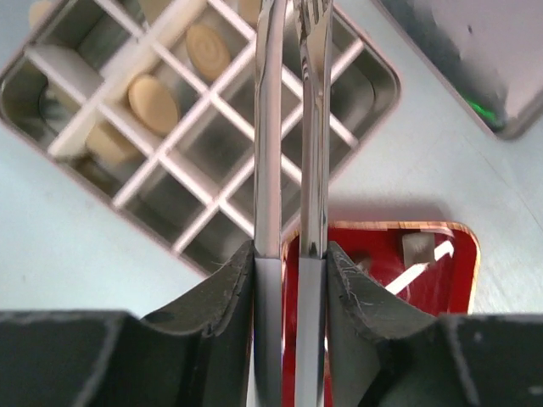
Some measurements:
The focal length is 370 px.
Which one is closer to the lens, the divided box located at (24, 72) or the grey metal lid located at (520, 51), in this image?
the divided box

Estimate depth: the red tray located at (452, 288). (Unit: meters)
0.313m

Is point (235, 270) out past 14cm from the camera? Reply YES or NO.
NO

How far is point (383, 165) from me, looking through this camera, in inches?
11.5in

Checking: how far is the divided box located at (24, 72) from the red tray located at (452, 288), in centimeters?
35.6cm

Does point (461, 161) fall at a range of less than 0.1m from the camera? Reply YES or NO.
NO

